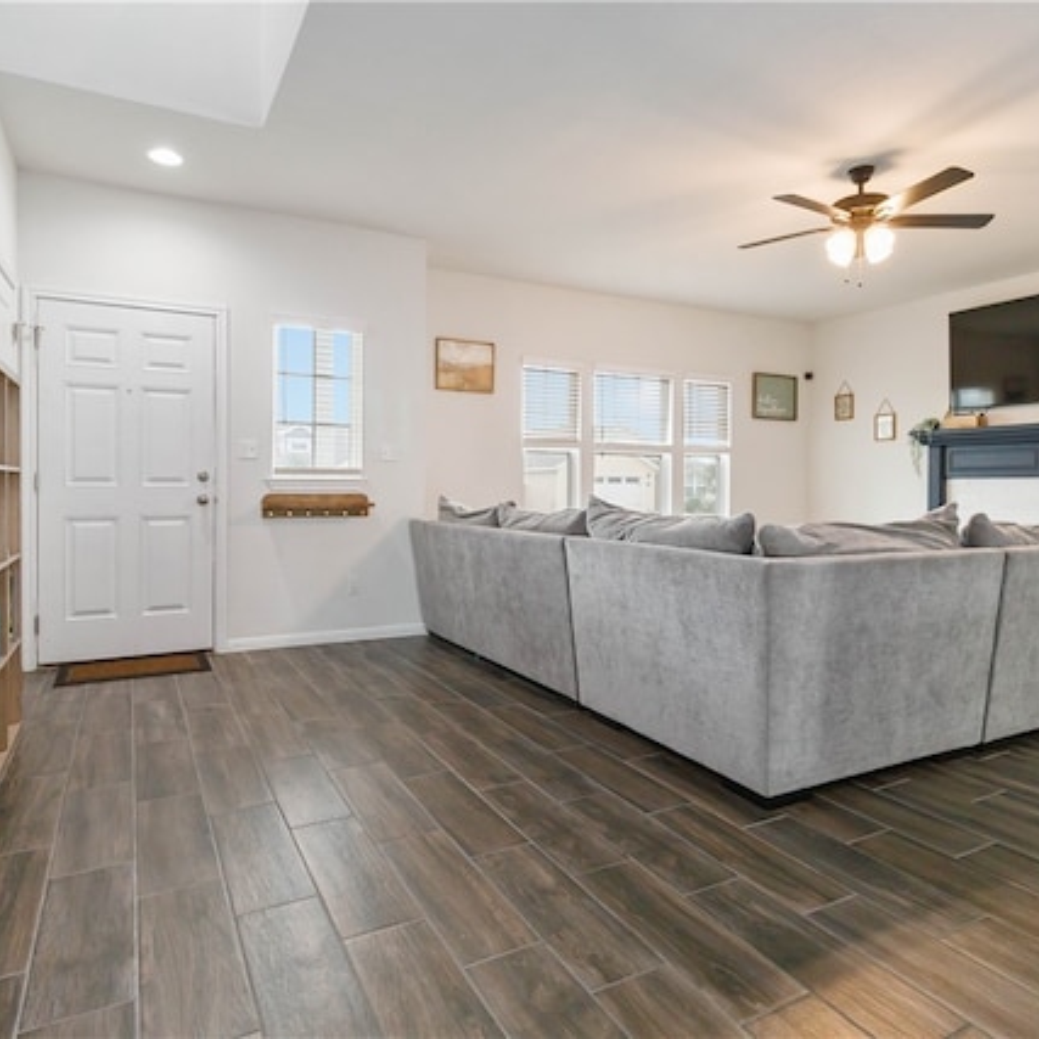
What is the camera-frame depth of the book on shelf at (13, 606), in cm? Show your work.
Edge pixels: (14, 569), (15, 643)
True size parallel to the image plane ≈ 29.0 cm
Size in pixels = √((15 − 14)² + (643 − 569)²) = 74 px
Focal length ≈ 710 px
Distance from the camera = focal length × true size ÷ size in pixels = 710 × 29.0 ÷ 74 = 278.2 cm
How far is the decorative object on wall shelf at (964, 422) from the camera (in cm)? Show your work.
Edge pixels: (940, 422), (988, 420)
True size parallel to the image plane ≈ 38.9 cm
Size in pixels = √((988 − 940)² + (422 − 420)²) = 48 px
Distance from the camera = focal length × true size ÷ size in pixels = 710 × 38.9 ÷ 48 = 575.4 cm
